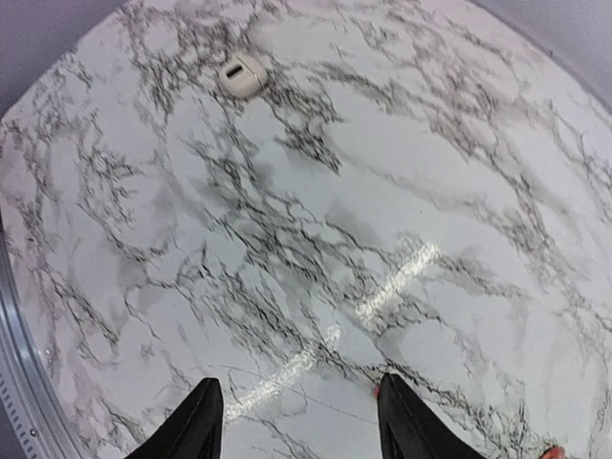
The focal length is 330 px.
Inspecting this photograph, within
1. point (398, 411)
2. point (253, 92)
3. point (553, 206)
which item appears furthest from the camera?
point (253, 92)

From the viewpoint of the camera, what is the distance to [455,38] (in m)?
0.32

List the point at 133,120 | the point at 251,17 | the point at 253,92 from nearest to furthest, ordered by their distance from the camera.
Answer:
the point at 253,92 → the point at 133,120 → the point at 251,17

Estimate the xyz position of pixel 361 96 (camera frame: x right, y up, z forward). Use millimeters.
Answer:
(64, 131, 307)

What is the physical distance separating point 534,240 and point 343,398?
0.21 metres

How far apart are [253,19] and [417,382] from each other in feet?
1.46

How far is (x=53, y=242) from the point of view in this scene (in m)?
0.32

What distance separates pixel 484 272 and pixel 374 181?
12.2 centimetres

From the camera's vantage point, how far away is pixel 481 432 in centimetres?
20.1

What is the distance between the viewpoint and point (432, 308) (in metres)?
0.24

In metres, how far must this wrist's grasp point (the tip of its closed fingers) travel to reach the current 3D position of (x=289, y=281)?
0.17

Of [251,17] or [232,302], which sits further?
[251,17]

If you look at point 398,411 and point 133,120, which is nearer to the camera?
point 398,411

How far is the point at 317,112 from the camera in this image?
12.13 inches

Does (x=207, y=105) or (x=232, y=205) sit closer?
(x=232, y=205)

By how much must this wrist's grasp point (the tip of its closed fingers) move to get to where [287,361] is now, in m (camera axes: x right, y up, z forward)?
(-0.009, -0.054, 0.151)

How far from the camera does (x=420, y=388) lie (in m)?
0.22

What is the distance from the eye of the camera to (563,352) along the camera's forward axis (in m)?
0.20

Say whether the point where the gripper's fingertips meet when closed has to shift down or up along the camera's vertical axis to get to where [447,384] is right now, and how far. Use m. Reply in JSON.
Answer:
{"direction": "down", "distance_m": 0.071}

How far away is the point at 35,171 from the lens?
1.190 feet

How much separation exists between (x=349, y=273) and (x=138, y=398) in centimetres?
22.3

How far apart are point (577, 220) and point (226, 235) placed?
13.07 inches

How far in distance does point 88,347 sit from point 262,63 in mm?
359

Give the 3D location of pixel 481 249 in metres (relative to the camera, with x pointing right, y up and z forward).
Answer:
(0.153, -0.018, 0.246)

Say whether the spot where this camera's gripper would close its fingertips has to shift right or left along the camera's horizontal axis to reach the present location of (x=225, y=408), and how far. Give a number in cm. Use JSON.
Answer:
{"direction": "left", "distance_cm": 6.1}

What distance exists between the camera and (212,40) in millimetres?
370

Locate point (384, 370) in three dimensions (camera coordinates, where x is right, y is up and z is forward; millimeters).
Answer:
(67, -110, 231)
